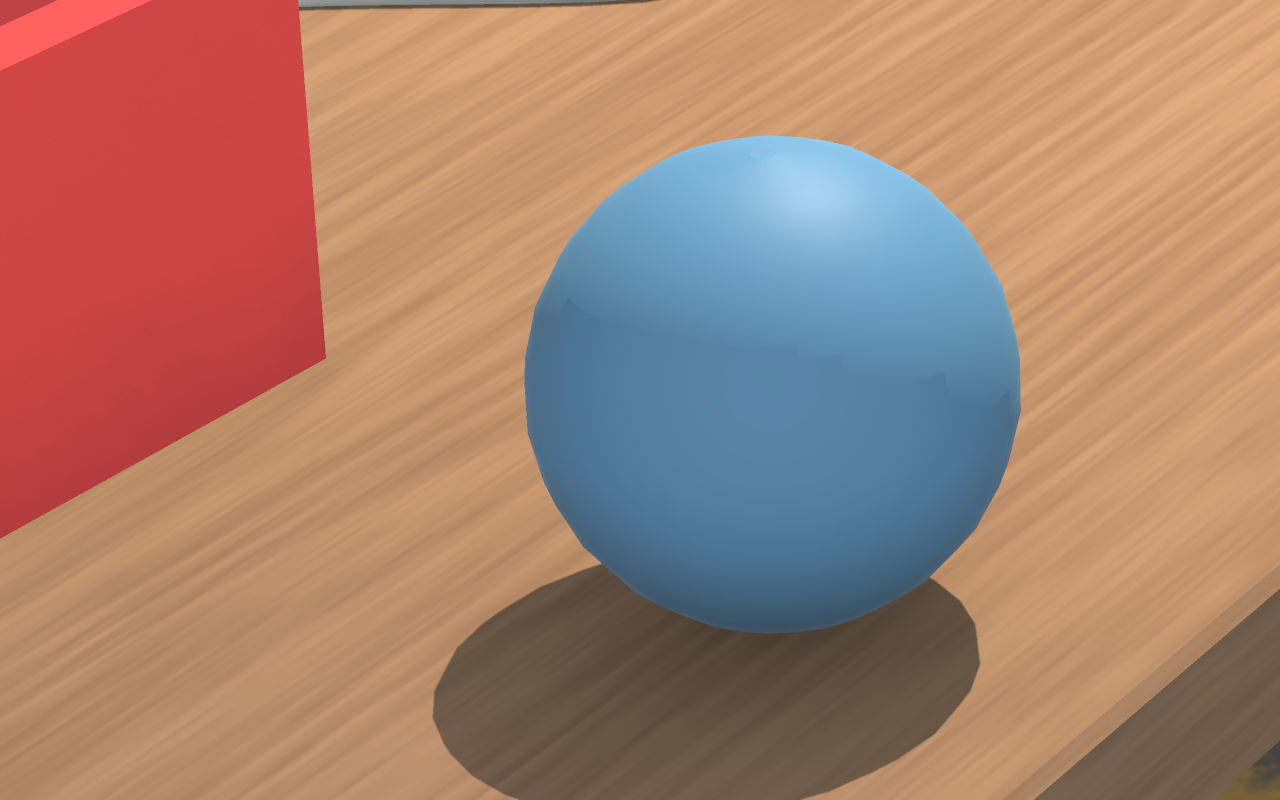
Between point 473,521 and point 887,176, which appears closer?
point 887,176

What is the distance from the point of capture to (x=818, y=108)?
1024mm

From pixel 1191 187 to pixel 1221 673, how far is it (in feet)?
0.550

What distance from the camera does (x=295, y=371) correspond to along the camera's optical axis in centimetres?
92.8

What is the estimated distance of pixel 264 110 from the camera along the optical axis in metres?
0.906

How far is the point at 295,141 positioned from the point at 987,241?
0.127 metres

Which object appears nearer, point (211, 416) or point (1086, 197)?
point (211, 416)

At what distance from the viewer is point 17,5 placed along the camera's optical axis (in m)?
0.929

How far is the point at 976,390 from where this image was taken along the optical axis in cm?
80.6

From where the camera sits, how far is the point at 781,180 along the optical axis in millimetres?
806

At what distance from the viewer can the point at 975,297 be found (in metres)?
0.809

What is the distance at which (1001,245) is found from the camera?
963 millimetres

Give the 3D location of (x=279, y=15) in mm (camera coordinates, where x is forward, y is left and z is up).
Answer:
(904, 58, 62)

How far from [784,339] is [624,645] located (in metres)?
0.066

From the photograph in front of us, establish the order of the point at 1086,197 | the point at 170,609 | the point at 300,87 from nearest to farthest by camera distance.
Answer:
1. the point at 170,609
2. the point at 300,87
3. the point at 1086,197

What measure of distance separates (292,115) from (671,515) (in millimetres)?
142

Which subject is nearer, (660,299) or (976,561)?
(660,299)

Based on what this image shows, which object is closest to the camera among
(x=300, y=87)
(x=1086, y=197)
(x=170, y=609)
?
(x=170, y=609)

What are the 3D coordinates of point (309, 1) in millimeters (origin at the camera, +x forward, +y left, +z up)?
(1081, 64, 77)

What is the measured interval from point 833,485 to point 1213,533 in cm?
8.8

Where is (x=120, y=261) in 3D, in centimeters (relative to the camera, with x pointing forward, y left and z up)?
(88.6, 8.2, 2.2)

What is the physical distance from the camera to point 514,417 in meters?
0.909

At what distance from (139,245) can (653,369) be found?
125 mm
